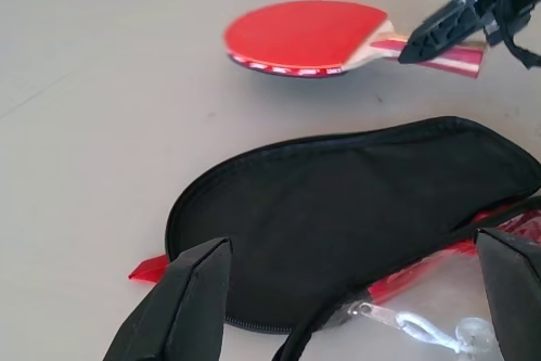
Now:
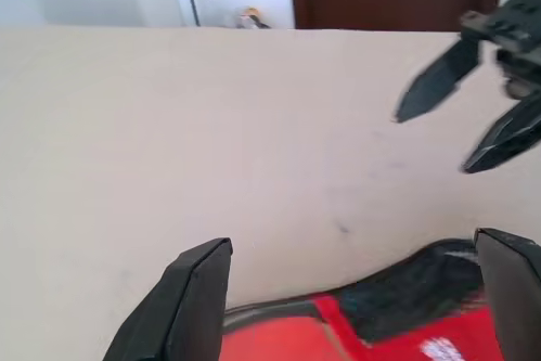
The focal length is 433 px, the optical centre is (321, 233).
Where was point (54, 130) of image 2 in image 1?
[149, 18]
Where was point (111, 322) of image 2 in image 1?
[195, 143]
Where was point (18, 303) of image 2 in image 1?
[128, 126]
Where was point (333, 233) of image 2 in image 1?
[373, 104]
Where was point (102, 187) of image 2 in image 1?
[188, 60]
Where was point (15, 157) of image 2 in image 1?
[119, 35]
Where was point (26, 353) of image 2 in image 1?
[135, 155]
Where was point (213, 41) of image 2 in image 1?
out of view
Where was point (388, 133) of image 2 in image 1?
hidden
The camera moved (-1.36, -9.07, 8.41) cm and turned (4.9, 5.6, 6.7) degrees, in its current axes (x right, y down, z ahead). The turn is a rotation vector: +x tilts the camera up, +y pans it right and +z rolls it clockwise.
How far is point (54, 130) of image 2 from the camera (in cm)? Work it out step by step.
Same point in image 1: (149, 18)
Lens distortion: small
Corrected for the turn = (149, 18) rotated by (-4.9, -5.6, -6.7) degrees = (83, 77)
Disparity in y = 77 - 130 = -53 px
Pixels from centre = 77 - 233 = -156 px
Depth = (focal length · move down - pixels from centre · move ahead) / disparity = (433 · (-9.07) - (-156) · 8.41) / (-53) = (-3927.31 - (-1311.96)) / (-53) = -2615.35 / (-53) = 49.3 cm
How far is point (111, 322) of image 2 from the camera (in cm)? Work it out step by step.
Same point in image 1: (195, 143)
Lens distortion: small
Corrected for the turn = (195, 143) rotated by (-4.9, -5.6, -6.7) degrees = (142, 197)
Disparity in y = 197 - 322 = -125 px
Pixels from centre = 197 - 233 = -36 px
Depth = (focal length · move down - pixels from centre · move ahead) / disparity = (433 · (-9.07) - (-36) · 8.41) / (-125) = (-3927.31 - (-302.76)) / (-125) = -3624.55 / (-125) = 29.0 cm
